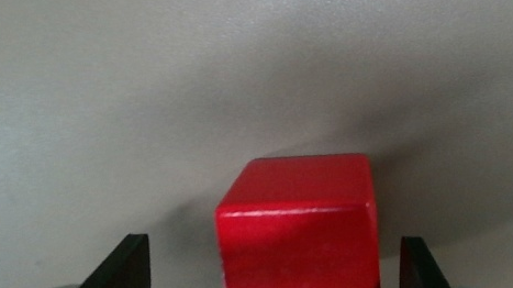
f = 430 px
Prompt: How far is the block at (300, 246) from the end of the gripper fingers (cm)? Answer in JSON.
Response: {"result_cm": 4.3}

